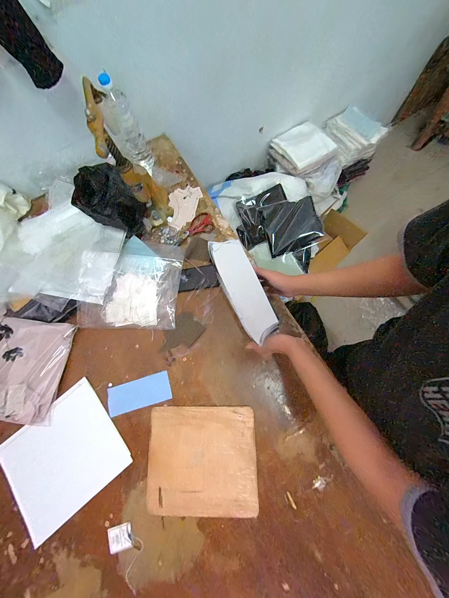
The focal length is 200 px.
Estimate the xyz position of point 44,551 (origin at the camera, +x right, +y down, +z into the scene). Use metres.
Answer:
(-0.463, 0.649, 0.514)

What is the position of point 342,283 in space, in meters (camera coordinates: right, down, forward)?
(0.266, -0.035, 0.452)

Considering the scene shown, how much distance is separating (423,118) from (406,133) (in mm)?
104

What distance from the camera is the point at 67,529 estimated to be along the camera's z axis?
52.2 centimetres

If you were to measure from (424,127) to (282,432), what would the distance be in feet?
7.75

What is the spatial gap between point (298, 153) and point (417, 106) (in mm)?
1036

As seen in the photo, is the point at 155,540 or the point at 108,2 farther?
the point at 108,2

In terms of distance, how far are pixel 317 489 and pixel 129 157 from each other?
1.17 meters

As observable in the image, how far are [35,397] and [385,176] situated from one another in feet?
7.65

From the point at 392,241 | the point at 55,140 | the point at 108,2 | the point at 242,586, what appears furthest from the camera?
the point at 392,241

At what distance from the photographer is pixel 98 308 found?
629 mm

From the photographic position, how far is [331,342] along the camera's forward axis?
132.2 centimetres

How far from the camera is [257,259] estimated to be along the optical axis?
44.76 inches

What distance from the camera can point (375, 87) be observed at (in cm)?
112.5

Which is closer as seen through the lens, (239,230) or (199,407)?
(199,407)

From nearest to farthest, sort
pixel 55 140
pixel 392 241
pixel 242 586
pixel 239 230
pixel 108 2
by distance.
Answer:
pixel 242 586
pixel 108 2
pixel 55 140
pixel 239 230
pixel 392 241

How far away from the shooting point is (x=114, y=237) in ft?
2.21

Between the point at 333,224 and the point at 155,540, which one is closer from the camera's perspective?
the point at 155,540

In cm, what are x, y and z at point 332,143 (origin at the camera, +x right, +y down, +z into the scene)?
(62.7, -90.6, 116.5)

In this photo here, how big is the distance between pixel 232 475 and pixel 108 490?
1.119ft

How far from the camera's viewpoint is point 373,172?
4.814ft

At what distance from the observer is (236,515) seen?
491 millimetres

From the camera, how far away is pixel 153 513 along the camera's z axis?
515 mm
